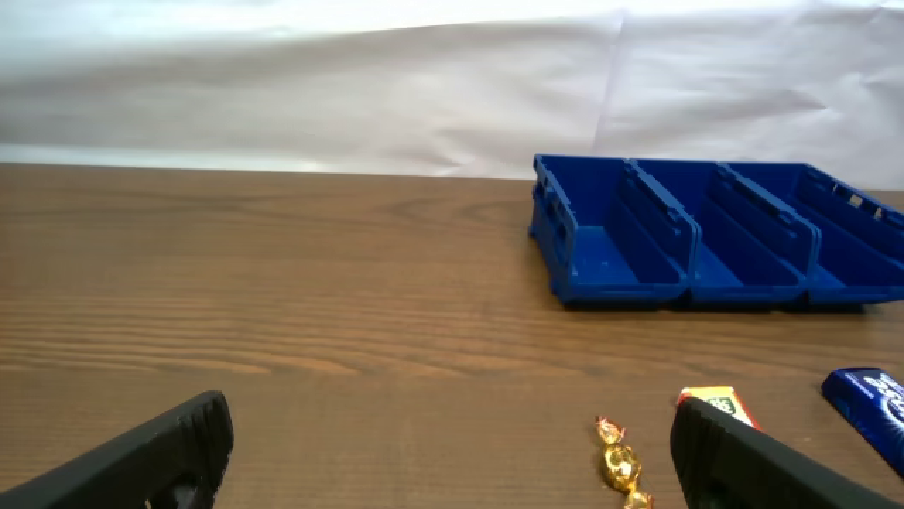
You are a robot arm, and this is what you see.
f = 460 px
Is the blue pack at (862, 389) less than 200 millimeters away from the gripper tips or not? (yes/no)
No.
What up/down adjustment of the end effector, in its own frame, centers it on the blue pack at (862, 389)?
Down 133 millimeters.
